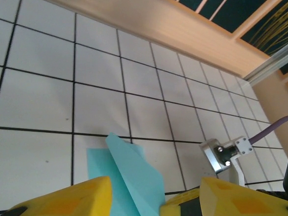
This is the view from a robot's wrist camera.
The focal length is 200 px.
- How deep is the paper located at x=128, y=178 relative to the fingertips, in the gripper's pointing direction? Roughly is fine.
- 14 centimeters
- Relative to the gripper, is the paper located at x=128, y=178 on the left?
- Yes
